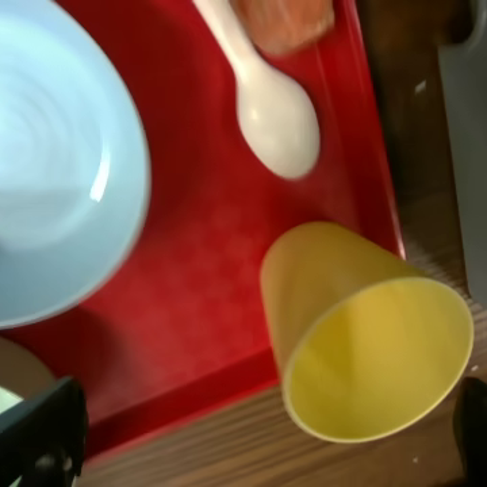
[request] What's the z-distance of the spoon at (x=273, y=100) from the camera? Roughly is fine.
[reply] 7 inches
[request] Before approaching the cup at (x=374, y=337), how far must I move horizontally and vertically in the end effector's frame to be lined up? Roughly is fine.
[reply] Right: 2 inches / down: 2 inches
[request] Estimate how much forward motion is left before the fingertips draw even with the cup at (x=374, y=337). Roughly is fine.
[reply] 4 inches
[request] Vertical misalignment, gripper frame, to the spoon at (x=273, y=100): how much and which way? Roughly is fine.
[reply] Up: 2 inches
